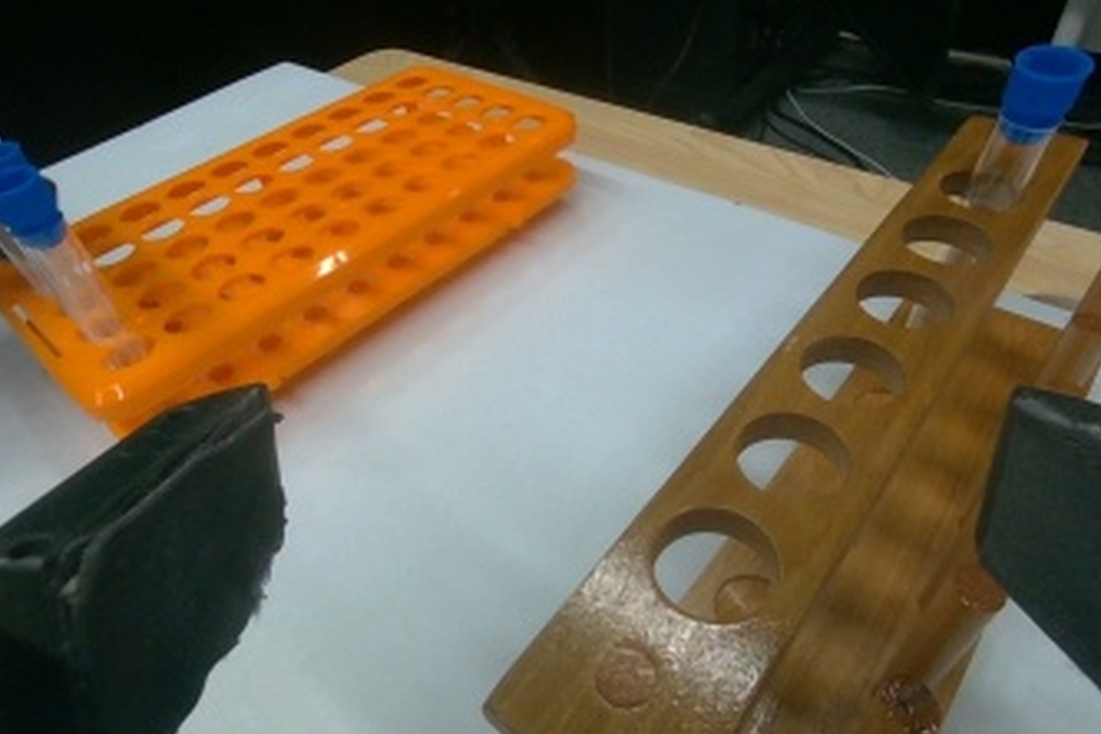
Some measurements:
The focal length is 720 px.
<question>If a robot asked for the item further left, in the camera's view, chose wrongly, which did it take, the blue cap at column 11, row 190 or the blue-capped tube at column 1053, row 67?</question>
<answer>the blue-capped tube</answer>
<question>If this photo were rotated 180 degrees, which would then sit nearer the bottom edge, the blue-capped tube or the blue cap at column 11, row 190?</question>
<answer>the blue-capped tube</answer>
<question>Which word wrongly describes where the blue-capped tube is relative to the blue cap at column 11, row 190, left or right?</question>
<answer>left</answer>
<question>Which side edge, left or right, would the orange rack at column 266, row 252 leave the frame through if it took the shortest horizontal path out?</question>
<answer>left</answer>
